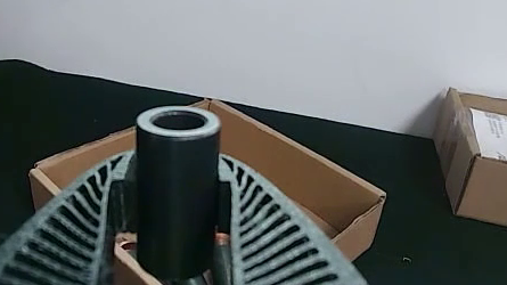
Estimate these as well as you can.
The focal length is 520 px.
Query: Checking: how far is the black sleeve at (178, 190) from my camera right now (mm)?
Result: 114 millimetres.
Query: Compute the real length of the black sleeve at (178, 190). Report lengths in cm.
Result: 4.1 centimetres.
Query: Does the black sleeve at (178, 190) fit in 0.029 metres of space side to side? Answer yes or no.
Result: Yes.
